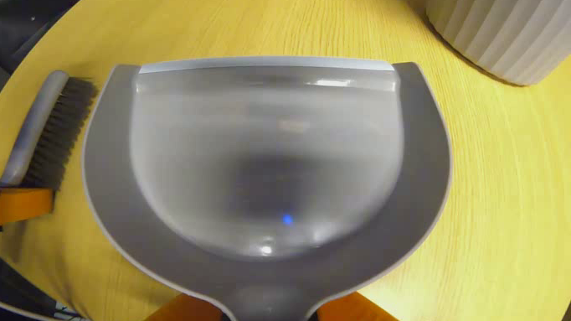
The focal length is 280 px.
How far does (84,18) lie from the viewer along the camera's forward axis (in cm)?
31.7

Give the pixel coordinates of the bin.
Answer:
(509, 7)

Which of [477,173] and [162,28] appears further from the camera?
[162,28]

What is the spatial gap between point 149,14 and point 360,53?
0.939ft

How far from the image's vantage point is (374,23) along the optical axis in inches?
9.58

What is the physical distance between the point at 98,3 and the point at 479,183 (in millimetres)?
654

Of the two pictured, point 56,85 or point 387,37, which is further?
point 387,37

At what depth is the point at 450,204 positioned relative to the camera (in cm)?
16.3

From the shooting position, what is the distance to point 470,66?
216 mm

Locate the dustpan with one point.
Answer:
[268, 157]

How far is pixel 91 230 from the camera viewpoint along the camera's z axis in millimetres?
169

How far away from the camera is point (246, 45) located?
23.4 centimetres

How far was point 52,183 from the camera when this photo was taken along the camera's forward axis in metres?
0.18

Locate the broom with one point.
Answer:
(49, 123)

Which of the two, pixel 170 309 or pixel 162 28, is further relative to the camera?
pixel 162 28

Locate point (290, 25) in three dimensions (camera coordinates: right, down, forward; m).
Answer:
(0.007, -0.157, 0.244)

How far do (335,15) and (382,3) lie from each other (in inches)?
3.02

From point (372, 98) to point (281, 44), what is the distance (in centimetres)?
11.9

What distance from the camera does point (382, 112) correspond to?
164mm

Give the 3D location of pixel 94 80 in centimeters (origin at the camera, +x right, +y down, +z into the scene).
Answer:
(-21.7, -10.4, 23.5)
